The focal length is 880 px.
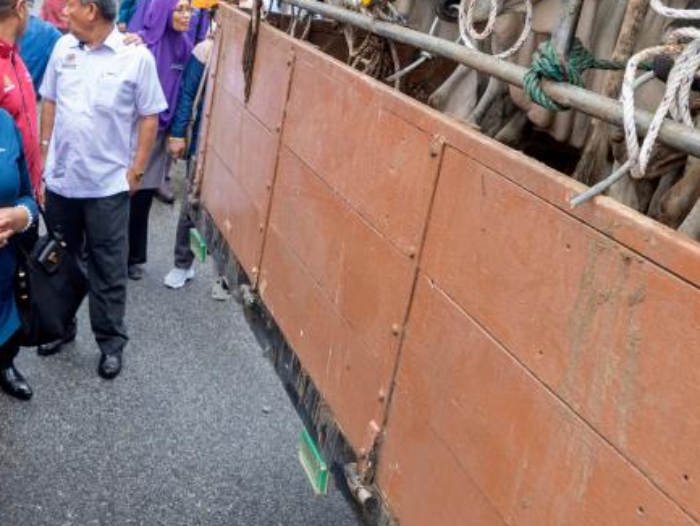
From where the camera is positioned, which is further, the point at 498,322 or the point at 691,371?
the point at 498,322

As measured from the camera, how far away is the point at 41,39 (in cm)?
489

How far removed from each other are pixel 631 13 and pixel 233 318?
12.7 feet

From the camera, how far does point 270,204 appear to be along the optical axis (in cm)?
291

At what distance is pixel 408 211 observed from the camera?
1914mm

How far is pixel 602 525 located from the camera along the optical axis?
4.02ft

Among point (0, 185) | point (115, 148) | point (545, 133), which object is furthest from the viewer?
point (115, 148)

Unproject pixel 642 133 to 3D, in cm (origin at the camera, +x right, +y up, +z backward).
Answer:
(42, 19, -124)

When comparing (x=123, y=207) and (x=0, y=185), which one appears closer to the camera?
(x=0, y=185)

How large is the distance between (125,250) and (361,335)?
8.65 feet

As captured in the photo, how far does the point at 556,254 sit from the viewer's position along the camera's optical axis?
1376 mm

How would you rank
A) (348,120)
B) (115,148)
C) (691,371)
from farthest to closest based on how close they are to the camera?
(115,148)
(348,120)
(691,371)

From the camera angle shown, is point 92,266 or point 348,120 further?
point 92,266

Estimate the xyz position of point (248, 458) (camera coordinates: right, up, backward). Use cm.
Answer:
(-46, -89, -405)

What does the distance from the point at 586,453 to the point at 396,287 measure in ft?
2.43

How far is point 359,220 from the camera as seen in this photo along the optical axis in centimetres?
217

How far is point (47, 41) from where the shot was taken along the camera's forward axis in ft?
16.1

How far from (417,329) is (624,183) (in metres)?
0.67

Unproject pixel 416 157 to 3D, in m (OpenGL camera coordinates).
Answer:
(0.14, 0.23, -1.88)

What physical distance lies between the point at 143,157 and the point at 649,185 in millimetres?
2887

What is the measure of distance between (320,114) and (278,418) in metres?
2.32

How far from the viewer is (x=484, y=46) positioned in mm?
3413

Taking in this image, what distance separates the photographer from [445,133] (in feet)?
5.78
